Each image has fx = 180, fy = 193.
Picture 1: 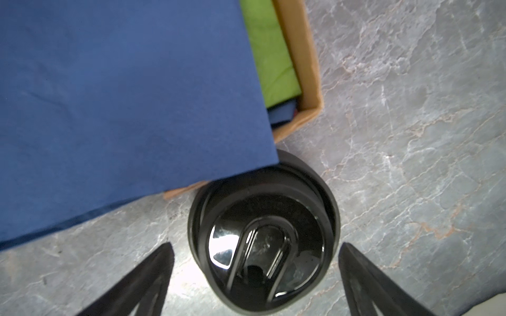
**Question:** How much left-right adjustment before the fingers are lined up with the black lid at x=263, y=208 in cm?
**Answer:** 0.5 cm right

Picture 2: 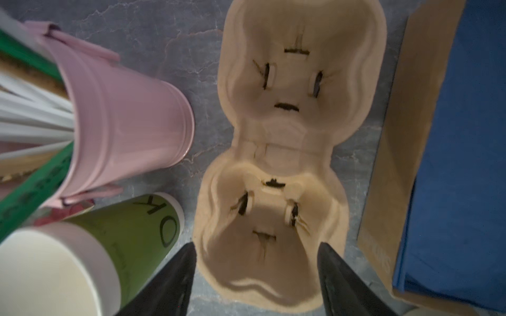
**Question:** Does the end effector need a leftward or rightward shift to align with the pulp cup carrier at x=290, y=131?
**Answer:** right

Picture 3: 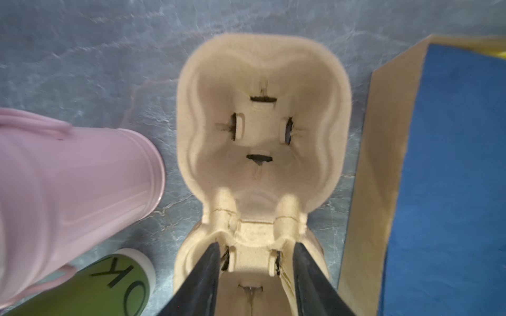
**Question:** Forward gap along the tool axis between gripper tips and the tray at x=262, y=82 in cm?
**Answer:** around 7.5 cm

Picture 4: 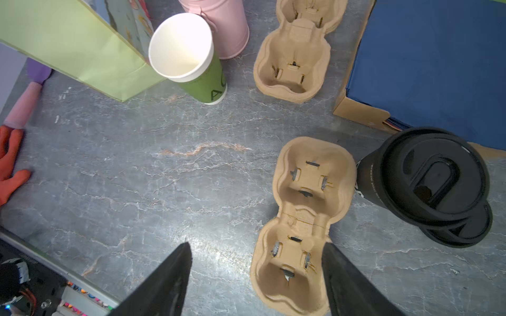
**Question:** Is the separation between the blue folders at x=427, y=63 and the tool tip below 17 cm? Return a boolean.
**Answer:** false

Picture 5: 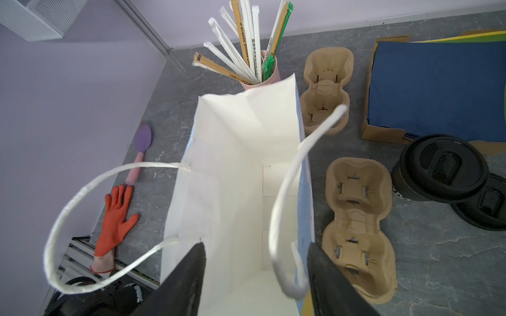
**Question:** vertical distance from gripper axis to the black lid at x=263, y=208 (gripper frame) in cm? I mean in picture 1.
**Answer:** 2.3 cm up

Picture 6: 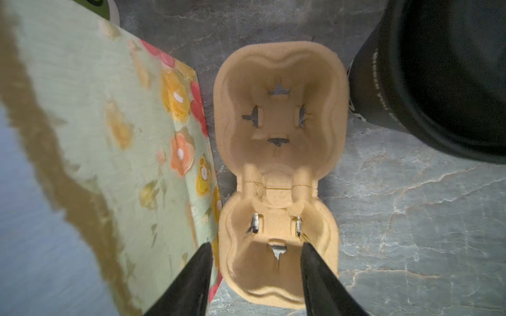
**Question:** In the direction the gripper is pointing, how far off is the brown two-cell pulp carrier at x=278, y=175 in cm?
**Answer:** around 6.5 cm

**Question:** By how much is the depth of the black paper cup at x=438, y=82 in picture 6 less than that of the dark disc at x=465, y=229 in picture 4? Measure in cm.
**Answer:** 16.9 cm

